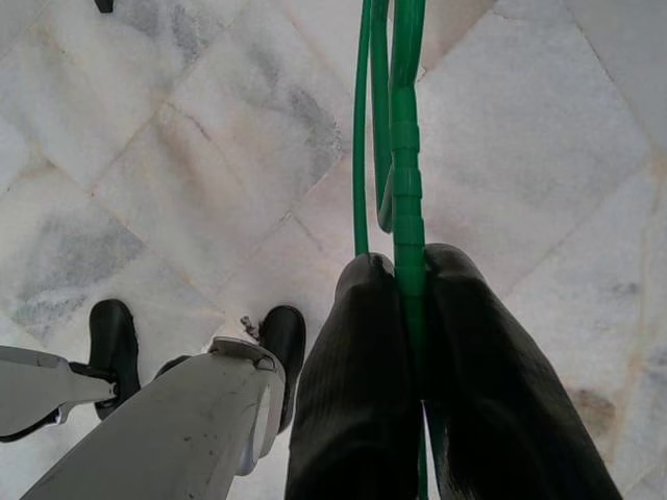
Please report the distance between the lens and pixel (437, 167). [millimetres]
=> 650
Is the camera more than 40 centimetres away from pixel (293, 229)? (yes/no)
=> yes
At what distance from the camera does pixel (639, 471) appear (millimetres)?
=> 644
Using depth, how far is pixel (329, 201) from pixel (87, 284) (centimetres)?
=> 42.1
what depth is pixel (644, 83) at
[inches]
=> 24.7
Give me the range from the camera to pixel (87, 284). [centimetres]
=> 69.1
